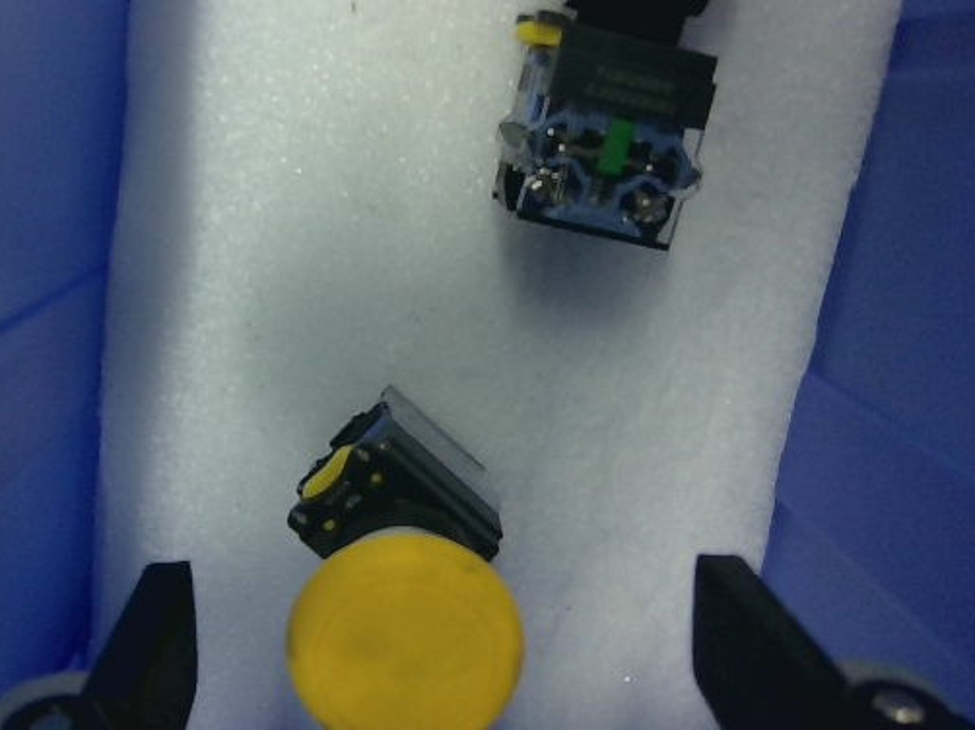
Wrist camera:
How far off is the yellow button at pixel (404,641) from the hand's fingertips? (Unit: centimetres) My estimate: 1.9 cm.
